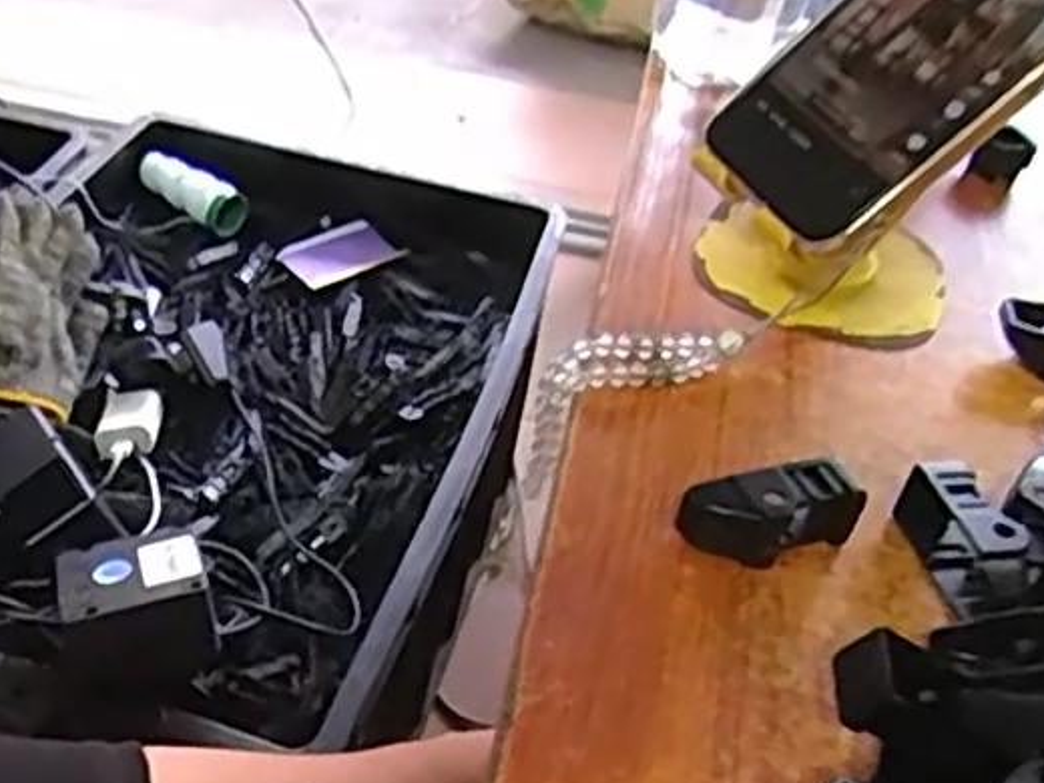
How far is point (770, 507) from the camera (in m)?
0.34
